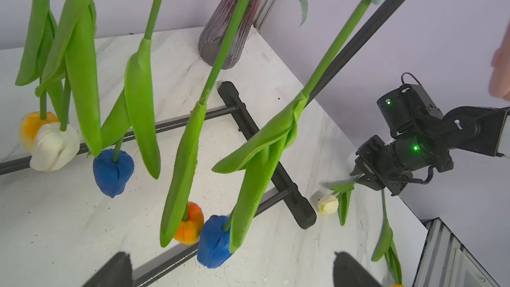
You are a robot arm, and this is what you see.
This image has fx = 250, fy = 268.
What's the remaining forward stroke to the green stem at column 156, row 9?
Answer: Around 10.6 cm to go.
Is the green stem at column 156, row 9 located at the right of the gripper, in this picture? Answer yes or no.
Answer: no
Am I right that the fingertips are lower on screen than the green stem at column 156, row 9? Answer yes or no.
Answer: Yes.
